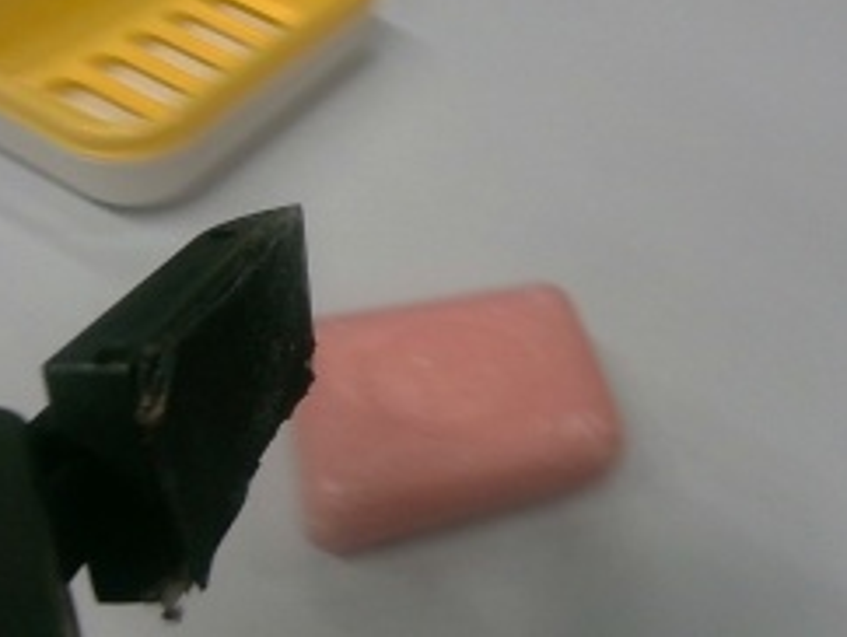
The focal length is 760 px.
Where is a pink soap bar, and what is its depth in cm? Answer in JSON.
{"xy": [453, 421], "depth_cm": 17.5}
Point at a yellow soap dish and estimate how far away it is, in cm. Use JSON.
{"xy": [120, 61], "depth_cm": 26.3}
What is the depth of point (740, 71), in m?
0.34
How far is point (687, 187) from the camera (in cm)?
28.6
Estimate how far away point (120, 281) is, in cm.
21.7
